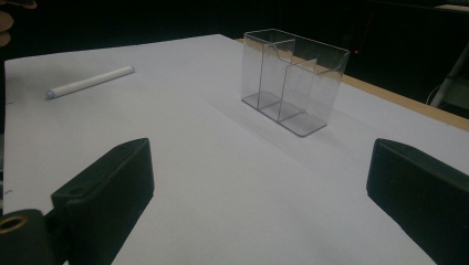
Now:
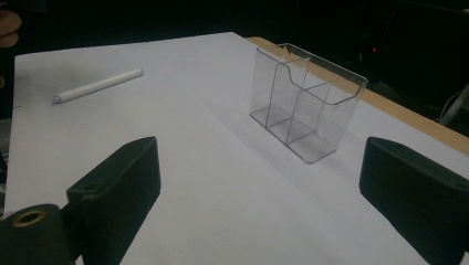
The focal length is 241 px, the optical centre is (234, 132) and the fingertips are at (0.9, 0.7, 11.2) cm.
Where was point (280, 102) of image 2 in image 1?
[269, 85]
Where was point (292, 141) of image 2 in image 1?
[284, 119]
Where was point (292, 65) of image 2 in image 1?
[279, 48]
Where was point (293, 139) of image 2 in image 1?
[285, 118]
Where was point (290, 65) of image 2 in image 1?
[277, 45]
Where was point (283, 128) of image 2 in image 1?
[274, 109]
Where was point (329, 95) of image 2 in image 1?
[315, 67]
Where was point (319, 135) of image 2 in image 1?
[308, 113]
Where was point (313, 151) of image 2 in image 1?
[304, 127]
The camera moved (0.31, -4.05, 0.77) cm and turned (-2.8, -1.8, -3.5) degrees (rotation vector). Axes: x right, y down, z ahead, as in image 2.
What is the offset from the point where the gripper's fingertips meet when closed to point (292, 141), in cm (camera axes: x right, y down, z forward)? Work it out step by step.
Same point in image 1: (284, 119)
Lens distortion: small
With the camera's turn undone = (284, 119) rotated by (2.8, 1.8, 3.5) degrees = (293, 110)
Disparity in y = 110 − 141 = -31 px
Pixels from centre = 110 − 132 = -22 px
Depth = (focal length × move down − pixels from centre × move ahead) / disparity = (241 × (-4.05) − (-22) × 0.77) / (-31) = (-976.05 − (-16.94)) / (-31) = -959.11 / (-31) = 30.9 cm
Right of the camera = (x − centre x) × depth / focal length = (292 − 234) × 30.9 / 241 = 7.4 cm
Down from the camera = (y − centre y) × depth / focal length = (141 − 132) × 30.9 / 241 = 1.2 cm
Offset = (right, down, depth) − fingertips = (7.4, 1.2, 30.9) − (0.9, 0.7, 11.2) = (6.5, 0.5, 19.7) cm
Would closing now pinch that exact spot? no
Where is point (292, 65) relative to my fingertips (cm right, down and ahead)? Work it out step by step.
Same point in image 1: (279, 48)
Lens distortion: small
With the camera's turn undone = (279, 48) rotated by (2.8, 1.8, 3.5) degrees = (293, 37)
Disparity in y = 37 − 65 = -28 px
Pixels from centre = 37 − 132 = -95 px
Depth = (focal length × move down − pixels from centre × move ahead) / disparity = (241 × (-4.05) − (-95) × 0.77) / (-28) = (-976.05 − (-73.15)) / (-28) = -902.9 / (-28) = 32.2 cm
Right of the camera = (x − centre x) × depth / focal length = (292 − 234) × 32.2 / 241 = 7.7 cm
Down from the camera = (y − centre y) × depth / focal length = (65 − 132) × 32.2 / 241 = -9.0 cm
Offset = (right, down, depth) − fingertips = (7.7, -9.0, 32.2) − (0.9, 0.7, 11.2) = (6.8, -9.7, 21.0) cm
Would closing now pinch that exact spot? no
